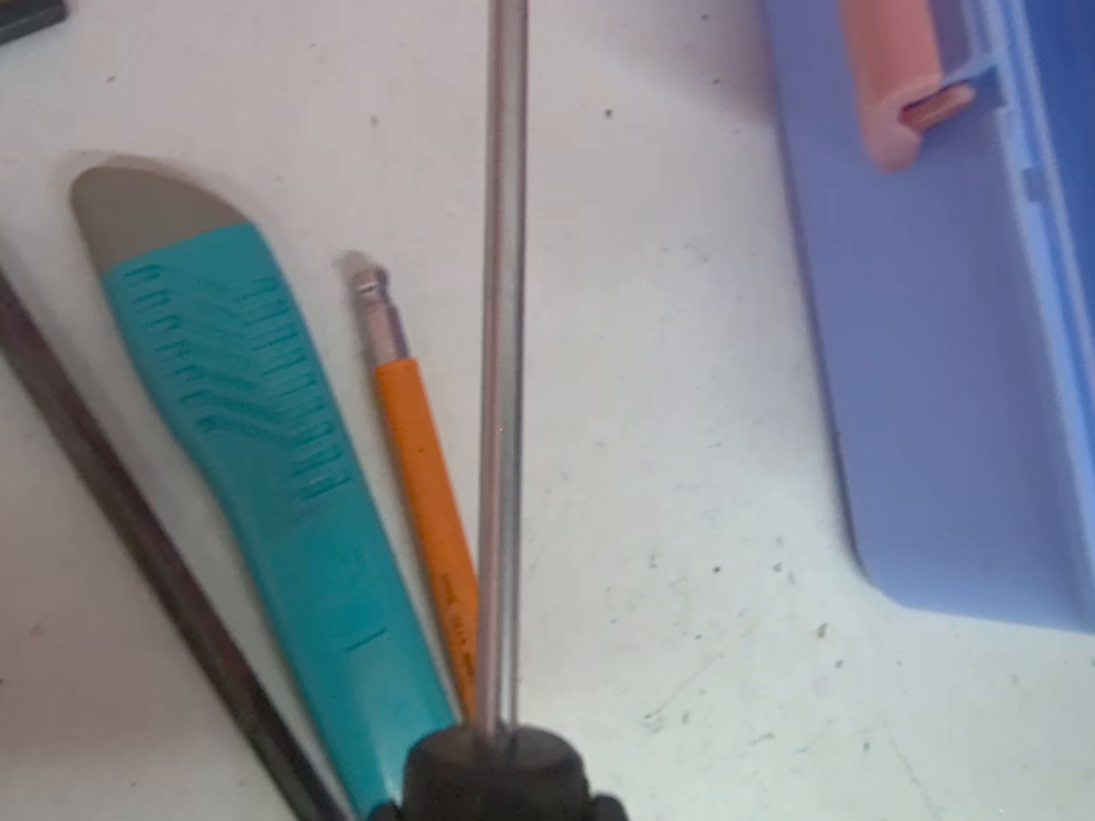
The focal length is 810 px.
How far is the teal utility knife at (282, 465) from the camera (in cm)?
15.7
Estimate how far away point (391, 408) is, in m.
0.178
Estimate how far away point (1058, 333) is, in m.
0.158
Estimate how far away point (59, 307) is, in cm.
16.6
